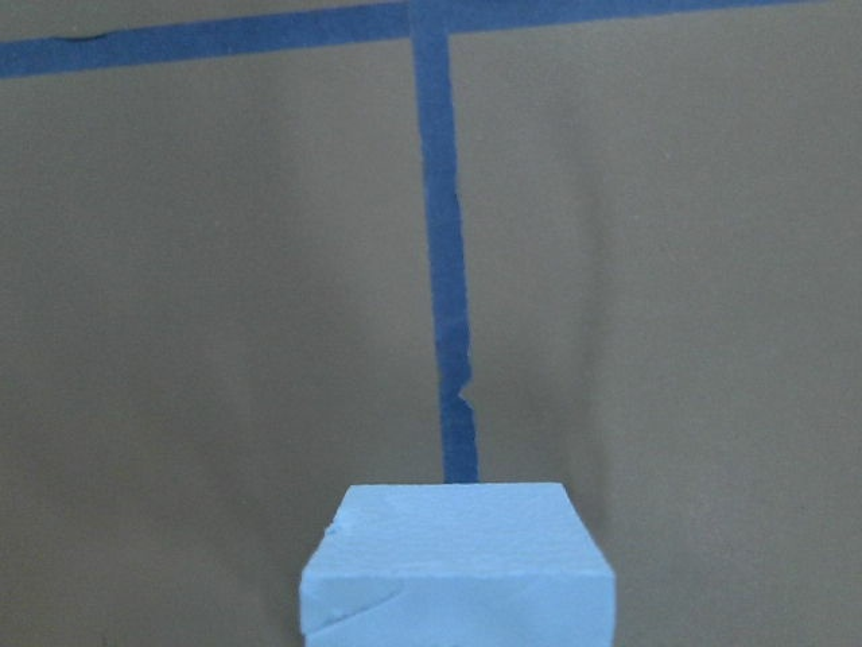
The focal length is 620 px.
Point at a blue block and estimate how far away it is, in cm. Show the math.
Position in the image: (489, 565)
Edge pixels: (307, 565), (608, 565)
Size in the image = 608 - 307 = 301 px
Actual size ~ 5.7 cm
Distance from the camera = focal length * actual size / size in the image = 620 * 5.7 / 301 = 11.7 cm
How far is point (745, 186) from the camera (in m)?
0.170
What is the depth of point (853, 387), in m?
0.174
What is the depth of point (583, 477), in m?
0.177
